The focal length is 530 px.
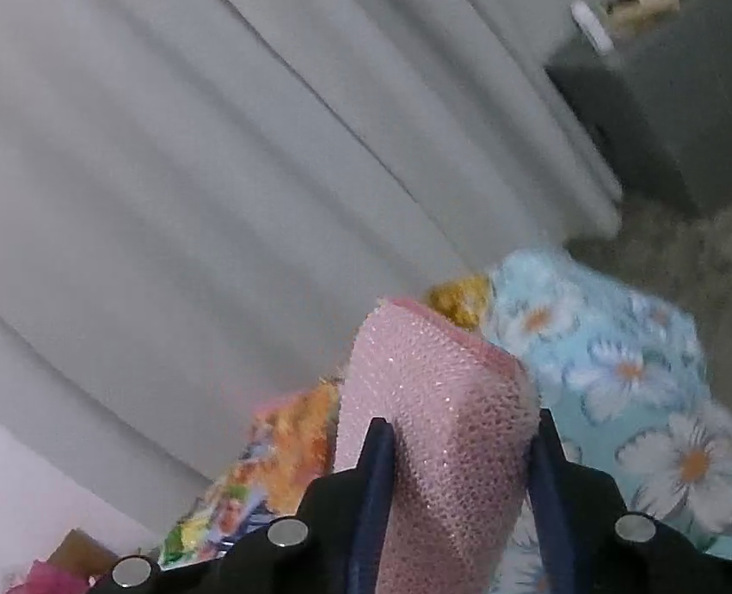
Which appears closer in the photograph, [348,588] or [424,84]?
[348,588]

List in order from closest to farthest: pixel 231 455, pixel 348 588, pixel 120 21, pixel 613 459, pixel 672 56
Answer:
pixel 348 588 < pixel 613 459 < pixel 672 56 < pixel 120 21 < pixel 231 455

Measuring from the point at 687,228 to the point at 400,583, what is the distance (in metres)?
1.07

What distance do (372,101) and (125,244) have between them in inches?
23.18

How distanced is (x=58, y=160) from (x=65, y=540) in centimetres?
87.8

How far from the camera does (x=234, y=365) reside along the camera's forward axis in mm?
1167

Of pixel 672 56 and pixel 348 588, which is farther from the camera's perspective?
pixel 672 56

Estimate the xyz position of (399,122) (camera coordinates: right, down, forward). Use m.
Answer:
(0.058, -0.339, 0.992)

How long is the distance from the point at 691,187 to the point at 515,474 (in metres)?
0.98

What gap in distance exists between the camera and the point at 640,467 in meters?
0.20

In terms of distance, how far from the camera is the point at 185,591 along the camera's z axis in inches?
2.72

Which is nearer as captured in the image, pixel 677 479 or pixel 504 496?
pixel 504 496

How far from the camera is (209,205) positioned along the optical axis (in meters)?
1.02

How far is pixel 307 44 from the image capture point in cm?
92.1

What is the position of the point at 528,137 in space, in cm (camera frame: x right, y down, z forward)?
(32.5, -33.1, 101.4)

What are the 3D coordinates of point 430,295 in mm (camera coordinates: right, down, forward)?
(51, -1, 415)

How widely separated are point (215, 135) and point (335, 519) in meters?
0.98

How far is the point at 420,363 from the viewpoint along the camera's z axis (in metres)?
0.12

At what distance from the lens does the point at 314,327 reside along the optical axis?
45.10 inches

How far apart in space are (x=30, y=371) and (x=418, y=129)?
1.07 m

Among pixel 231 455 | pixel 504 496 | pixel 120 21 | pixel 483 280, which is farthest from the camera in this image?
pixel 231 455

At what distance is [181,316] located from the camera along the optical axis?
3.644ft

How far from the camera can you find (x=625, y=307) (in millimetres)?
349
